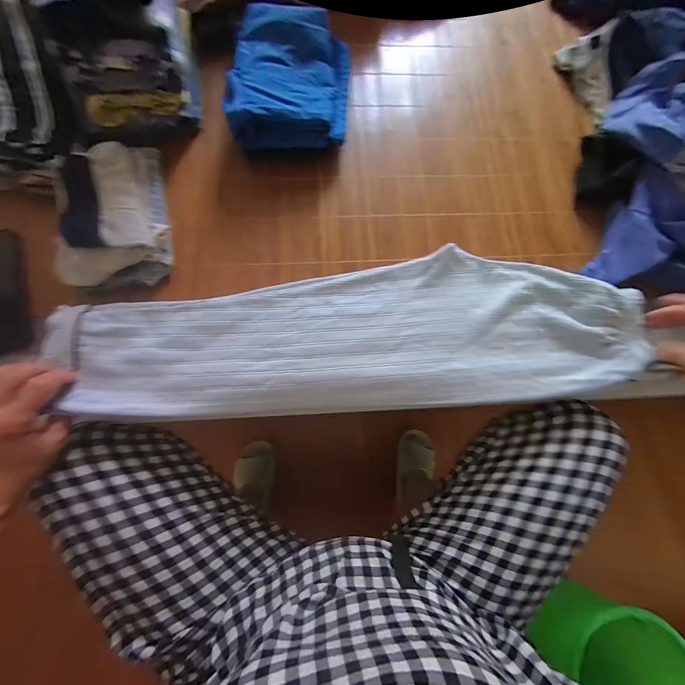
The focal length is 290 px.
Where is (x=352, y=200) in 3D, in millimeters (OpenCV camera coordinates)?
(15, -211, 429)

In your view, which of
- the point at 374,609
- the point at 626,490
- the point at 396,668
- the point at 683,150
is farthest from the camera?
the point at 626,490

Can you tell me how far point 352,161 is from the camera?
447mm

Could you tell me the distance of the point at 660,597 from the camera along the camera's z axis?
75.9 cm

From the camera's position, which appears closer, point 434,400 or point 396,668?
point 396,668

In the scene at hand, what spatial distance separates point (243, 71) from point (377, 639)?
0.65 m

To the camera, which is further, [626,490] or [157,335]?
[626,490]

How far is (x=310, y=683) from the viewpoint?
197 millimetres

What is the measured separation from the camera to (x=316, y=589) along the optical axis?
301mm

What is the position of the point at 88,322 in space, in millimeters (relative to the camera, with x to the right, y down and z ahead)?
(-288, -23, 326)

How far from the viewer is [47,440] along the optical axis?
28.9cm

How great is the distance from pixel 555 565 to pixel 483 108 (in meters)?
0.67

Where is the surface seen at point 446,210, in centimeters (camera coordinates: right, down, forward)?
(15.5, -19.7, 42.8)

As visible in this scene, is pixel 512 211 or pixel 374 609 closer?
pixel 374 609

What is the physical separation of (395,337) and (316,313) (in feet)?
0.35

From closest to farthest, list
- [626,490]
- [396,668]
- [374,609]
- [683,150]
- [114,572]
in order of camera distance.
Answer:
[396,668], [374,609], [114,572], [683,150], [626,490]

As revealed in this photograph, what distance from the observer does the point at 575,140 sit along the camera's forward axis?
0.46m

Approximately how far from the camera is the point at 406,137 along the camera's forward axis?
463mm

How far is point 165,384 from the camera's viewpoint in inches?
13.30

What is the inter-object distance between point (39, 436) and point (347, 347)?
329 millimetres

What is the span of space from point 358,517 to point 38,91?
0.94 m

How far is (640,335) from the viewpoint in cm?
37.0

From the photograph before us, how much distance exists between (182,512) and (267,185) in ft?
1.50
